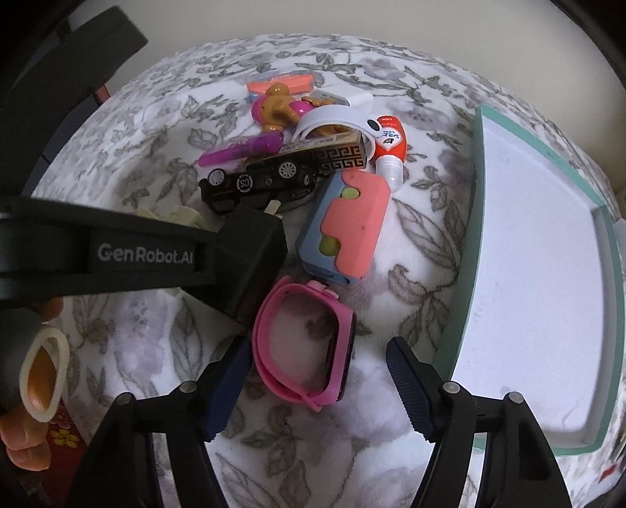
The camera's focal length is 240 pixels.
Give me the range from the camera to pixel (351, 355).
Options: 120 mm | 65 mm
120 mm
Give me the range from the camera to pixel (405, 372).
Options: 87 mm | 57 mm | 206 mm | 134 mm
87 mm
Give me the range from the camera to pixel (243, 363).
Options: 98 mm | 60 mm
98 mm
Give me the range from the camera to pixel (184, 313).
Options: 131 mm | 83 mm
131 mm
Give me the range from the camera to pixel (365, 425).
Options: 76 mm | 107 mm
107 mm
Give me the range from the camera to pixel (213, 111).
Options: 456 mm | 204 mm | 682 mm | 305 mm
204 mm
